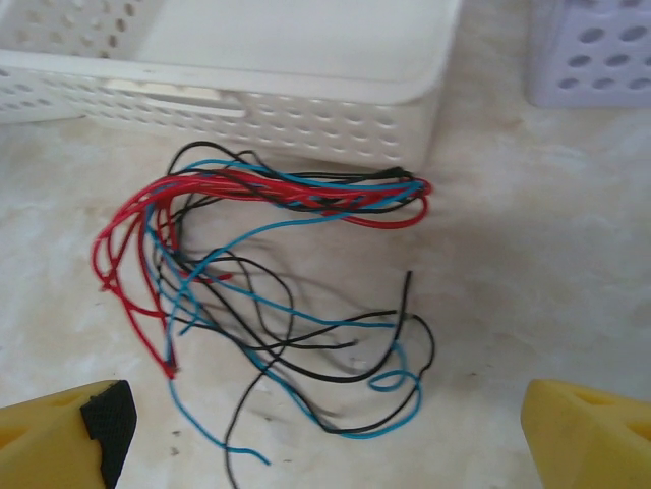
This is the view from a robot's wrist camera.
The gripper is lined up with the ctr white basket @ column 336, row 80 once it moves 0.4 centimeters to the right and 6.4 centimeters up.
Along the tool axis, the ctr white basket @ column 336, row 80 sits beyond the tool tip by 9.6 centimeters.
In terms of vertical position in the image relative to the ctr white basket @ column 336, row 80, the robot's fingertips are further down.
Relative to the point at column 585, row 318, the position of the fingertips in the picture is lower.
